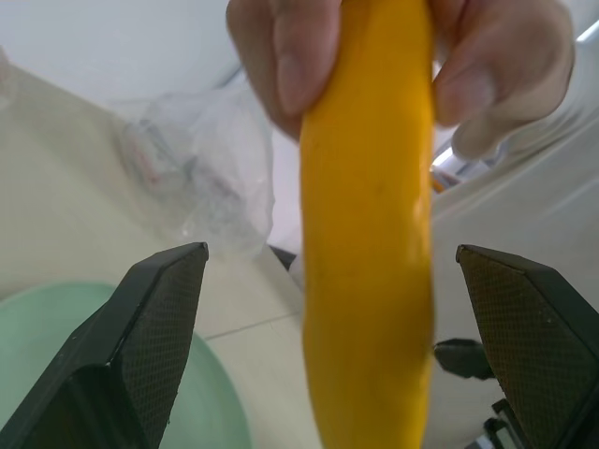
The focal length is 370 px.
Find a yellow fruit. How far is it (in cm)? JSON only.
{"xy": [367, 135], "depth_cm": 8.8}
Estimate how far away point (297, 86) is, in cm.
9.0
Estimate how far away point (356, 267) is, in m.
0.087
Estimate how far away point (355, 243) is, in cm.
8.7
